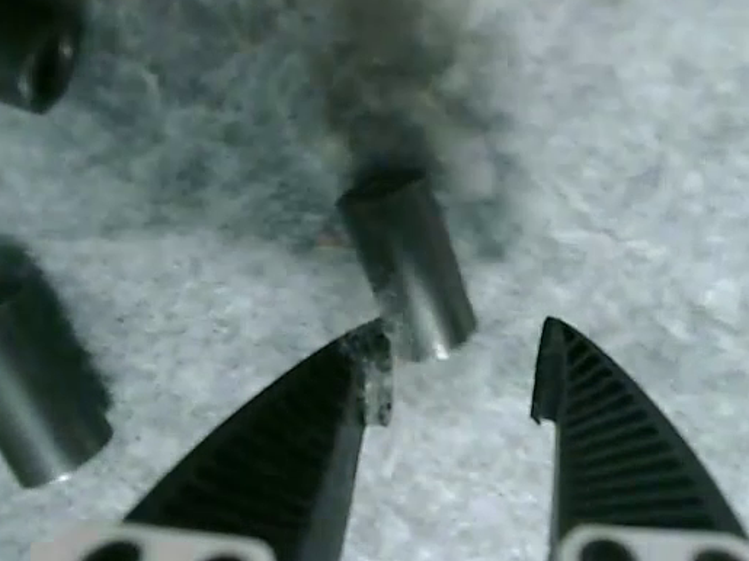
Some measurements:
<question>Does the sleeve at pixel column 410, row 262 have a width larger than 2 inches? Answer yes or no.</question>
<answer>no</answer>
